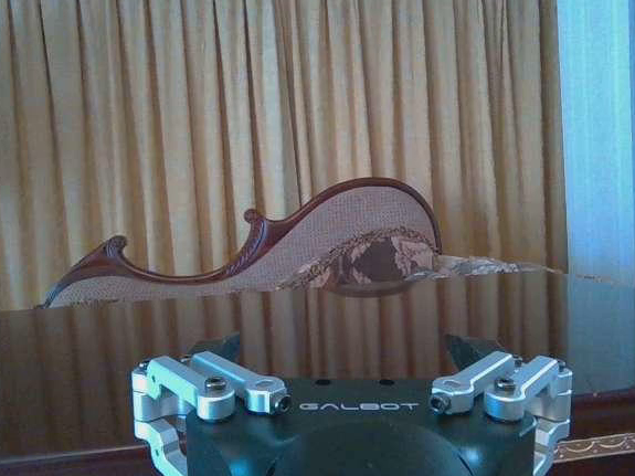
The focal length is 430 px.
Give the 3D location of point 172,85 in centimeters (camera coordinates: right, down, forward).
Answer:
(-74.4, -78.6, 223.1)

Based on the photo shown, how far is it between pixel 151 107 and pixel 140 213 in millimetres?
548

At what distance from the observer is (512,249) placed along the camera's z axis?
2468 mm

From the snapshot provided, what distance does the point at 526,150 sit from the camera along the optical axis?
2455mm

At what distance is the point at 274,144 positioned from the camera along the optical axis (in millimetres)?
2250

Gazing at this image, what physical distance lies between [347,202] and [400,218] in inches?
9.02

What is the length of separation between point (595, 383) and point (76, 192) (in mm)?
2417

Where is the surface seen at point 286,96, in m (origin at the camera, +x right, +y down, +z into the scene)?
(-0.162, -0.745, 2.281)

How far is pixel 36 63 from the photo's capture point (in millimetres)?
2165

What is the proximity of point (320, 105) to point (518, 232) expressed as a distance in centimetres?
133.8

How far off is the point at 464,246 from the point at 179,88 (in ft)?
5.746

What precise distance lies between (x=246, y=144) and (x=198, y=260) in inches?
25.81

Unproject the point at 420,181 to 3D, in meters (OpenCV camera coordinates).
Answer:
(0.569, -0.312, 2.386)

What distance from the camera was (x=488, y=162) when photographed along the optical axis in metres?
2.381

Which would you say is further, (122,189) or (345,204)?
(122,189)

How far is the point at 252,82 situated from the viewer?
88.66 inches

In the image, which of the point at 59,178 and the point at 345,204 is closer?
the point at 345,204

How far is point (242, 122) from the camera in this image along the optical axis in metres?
2.249

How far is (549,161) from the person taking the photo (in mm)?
2446

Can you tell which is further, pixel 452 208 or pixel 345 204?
pixel 452 208

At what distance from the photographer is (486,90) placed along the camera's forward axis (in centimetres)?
239.4
